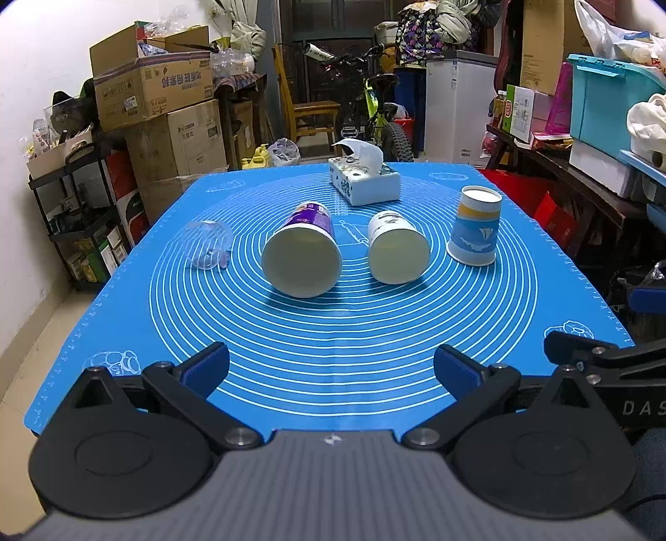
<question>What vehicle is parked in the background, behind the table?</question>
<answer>A bicycle</answer>
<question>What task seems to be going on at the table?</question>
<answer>Picking up or arranging cups</answer>
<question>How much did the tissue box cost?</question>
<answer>Can't tell from the photo</answer>
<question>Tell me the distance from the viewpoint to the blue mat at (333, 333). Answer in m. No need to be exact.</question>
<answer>Around 0.28 meters.</answer>
